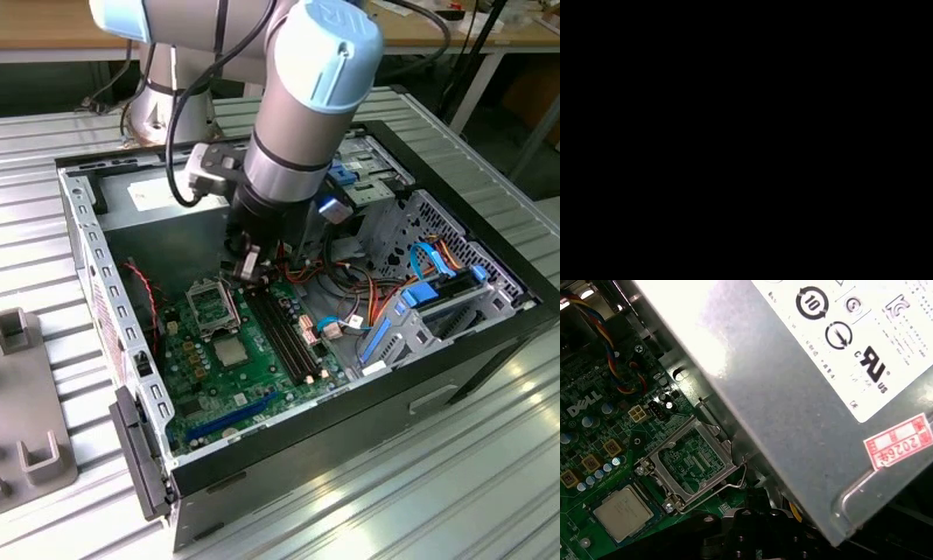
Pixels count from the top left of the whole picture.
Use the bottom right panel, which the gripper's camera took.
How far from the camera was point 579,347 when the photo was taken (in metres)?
0.148

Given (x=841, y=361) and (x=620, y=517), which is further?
(x=620, y=517)

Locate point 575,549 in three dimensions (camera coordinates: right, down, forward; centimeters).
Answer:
(-12.6, 9.2, 16.9)

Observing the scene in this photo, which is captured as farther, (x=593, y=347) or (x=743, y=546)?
(x=593, y=347)

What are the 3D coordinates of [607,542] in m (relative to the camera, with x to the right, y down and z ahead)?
(-0.104, 0.089, 0.172)

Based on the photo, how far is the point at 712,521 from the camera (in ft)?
0.344

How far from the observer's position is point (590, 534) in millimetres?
171

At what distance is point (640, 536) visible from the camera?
0.565ft

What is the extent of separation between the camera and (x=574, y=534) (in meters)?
0.169

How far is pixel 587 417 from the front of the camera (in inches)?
6.48

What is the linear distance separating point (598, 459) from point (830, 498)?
0.576ft

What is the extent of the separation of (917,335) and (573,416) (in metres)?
0.207

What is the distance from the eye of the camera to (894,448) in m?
0.047

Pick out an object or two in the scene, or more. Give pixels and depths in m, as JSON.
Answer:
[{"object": "grey power supply box", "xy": [804, 385], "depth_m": 0.045}, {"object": "cpu", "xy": [621, 514], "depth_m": 0.169}]

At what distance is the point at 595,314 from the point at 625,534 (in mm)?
148

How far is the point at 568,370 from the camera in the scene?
17.2 centimetres

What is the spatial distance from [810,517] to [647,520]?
0.527 feet

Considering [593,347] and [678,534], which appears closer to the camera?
[678,534]
